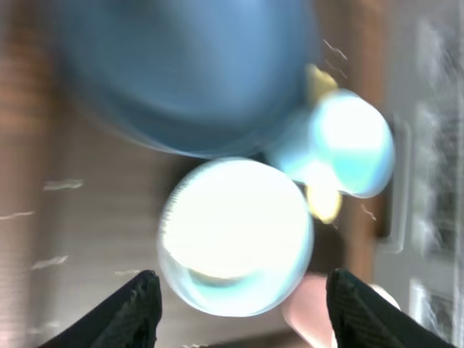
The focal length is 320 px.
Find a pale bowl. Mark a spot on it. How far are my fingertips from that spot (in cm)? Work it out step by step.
Where the fingertips would meet: pixel (238, 285), depth ≈ 9.5 cm
Pale bowl: pixel (234, 237), depth ≈ 28.3 cm
Ahead = object depth − fingertip depth = 28.3 − 9.5 = 18.8 cm
Right of the fingertips ≈ -0.5 cm
Down from the fingertips ≈ 2.3 cm
Distance = √(ahead² + right² + down²) = √(18.8² + (-0.5)² + 2.3²) = 18.9 cm
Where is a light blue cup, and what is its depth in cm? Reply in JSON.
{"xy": [349, 145], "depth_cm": 27.2}
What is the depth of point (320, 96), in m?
0.339
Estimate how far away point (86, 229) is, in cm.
23.6
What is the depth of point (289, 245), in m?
0.285
